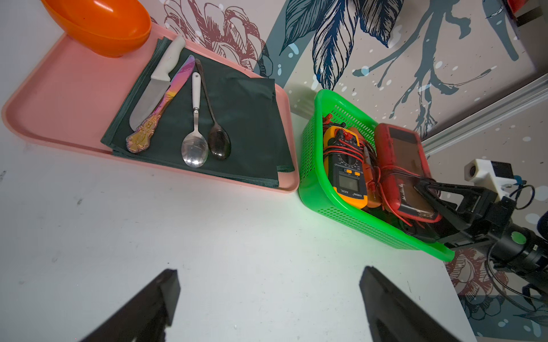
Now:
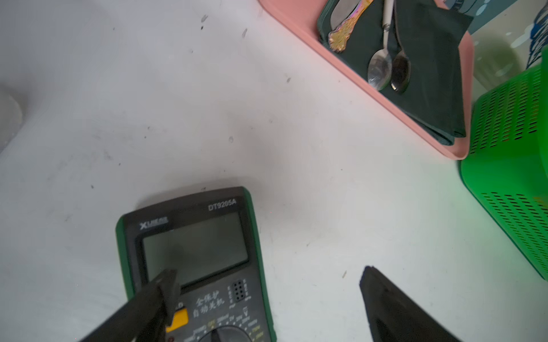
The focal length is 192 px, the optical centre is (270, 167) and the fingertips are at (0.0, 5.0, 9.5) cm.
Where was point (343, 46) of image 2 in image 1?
[146, 143]
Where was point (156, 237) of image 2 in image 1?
out of view
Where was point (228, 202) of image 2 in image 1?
out of view
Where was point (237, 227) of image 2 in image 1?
out of view
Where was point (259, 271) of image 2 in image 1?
out of view
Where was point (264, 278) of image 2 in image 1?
out of view
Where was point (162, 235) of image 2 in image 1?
out of view
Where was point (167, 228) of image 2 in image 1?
out of view
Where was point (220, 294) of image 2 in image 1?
out of view
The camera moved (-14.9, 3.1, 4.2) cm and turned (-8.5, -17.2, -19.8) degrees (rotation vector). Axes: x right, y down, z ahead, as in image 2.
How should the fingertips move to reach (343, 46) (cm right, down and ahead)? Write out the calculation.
In image 1: (146, 143)
Lens distortion: small
Corrected for the turn = (146, 143) rotated by (8.5, 17.2, 19.8) degrees = (230, 90)
Disparity in x = 230 - 343 = -113 px
Pixels from centre = 230 - 270 = -40 px
Depth = (focal length * move right - pixels from centre * move ahead) / disparity = (192 * (-14.9) - (-40) * 4.2) / (-113) = (-2860.8 - (-168)) / (-113) = -2692.8 / (-113) = 23.8 cm
Right of the camera: about 9.0 cm
Down from the camera: about -14.1 cm
Offset = (right, down, depth) - fingertips = (9.0, -14.1, 23.8) - (0.0, 5.0, 9.5) = (9.0, -19.1, 14.3) cm
Is that point where the fingertips would close? no
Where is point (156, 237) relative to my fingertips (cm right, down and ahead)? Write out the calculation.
In image 1: out of view, so can't triangulate
Depth: about 12.0 cm
Right of the camera: about -7.2 cm
Down from the camera: about 4.1 cm
Offset = (right, down, depth) - fingertips = (-7.2, 4.1, 12.0) - (0.0, 5.0, 9.5) = (-7.2, -0.9, 2.5) cm
Is that point where the fingertips would close? no
